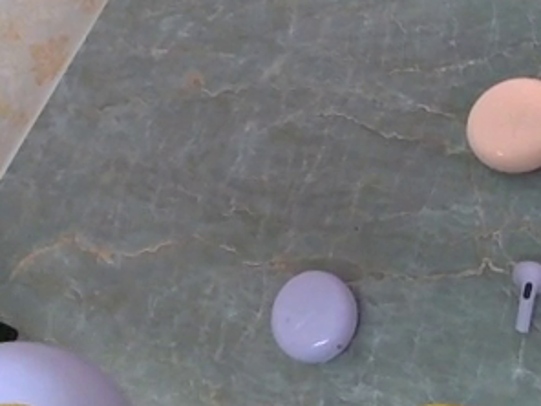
Input: Pulling the lilac earbud located at (530, 275) to centre it in the picture: is the trailing edge its left or right side?
Output: right
Input: If the lilac round disc located at (315, 309) were packed so it is in the same image column as the lilac earbud located at (530, 275), would that mean pushing it left?
Output: no
Input: In standard image coordinates, where y grows downward, which of the lilac round disc located at (315, 309) or the pink round disc located at (521, 119) has the smaller y value?
Output: the pink round disc
Input: After a left-right flip of the picture, where would the pink round disc located at (521, 119) sit relative to the lilac round disc located at (315, 309): right or left?
Output: left
